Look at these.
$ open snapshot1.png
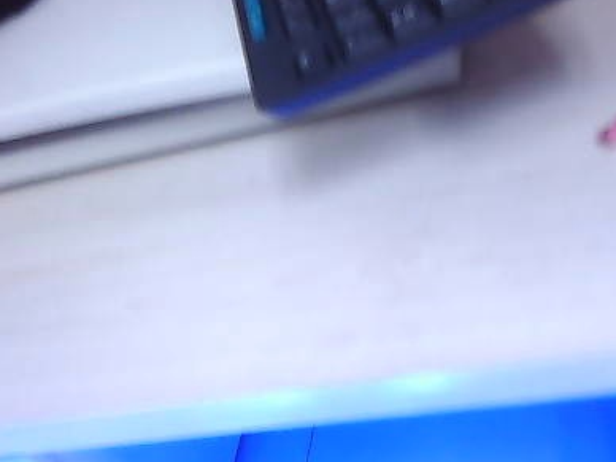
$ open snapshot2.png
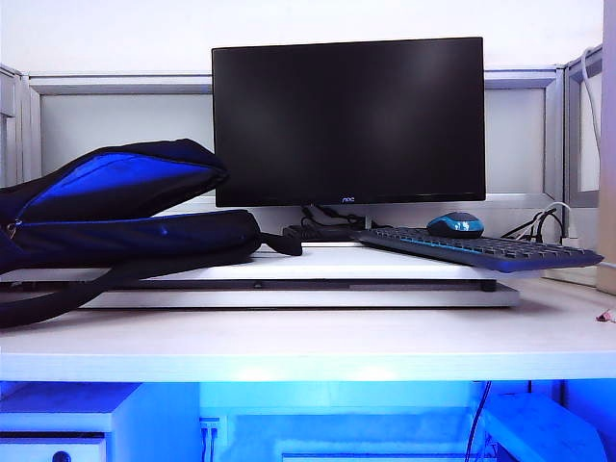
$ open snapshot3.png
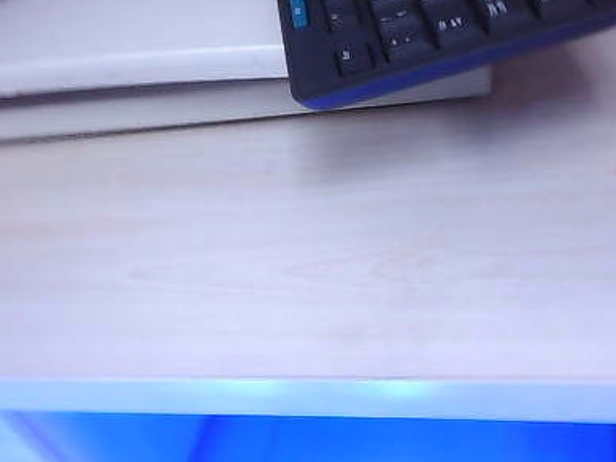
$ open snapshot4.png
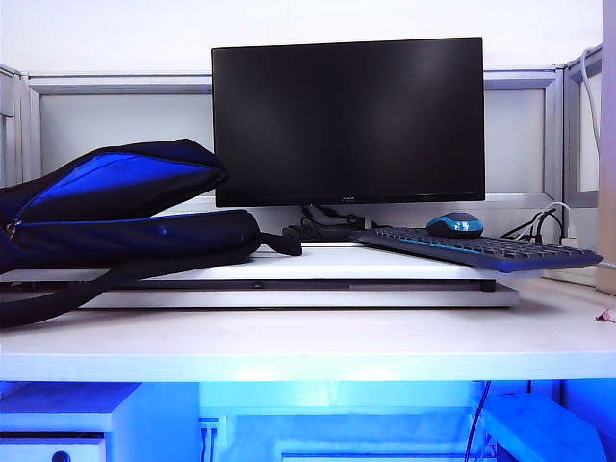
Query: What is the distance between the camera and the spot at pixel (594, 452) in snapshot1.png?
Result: 36.3 inches
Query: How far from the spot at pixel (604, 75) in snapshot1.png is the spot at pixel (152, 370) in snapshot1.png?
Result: 9.4 inches
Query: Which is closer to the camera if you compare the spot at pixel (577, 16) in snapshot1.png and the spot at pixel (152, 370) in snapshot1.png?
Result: the spot at pixel (152, 370) in snapshot1.png
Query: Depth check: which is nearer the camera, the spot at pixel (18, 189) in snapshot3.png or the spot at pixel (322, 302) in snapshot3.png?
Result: the spot at pixel (322, 302) in snapshot3.png
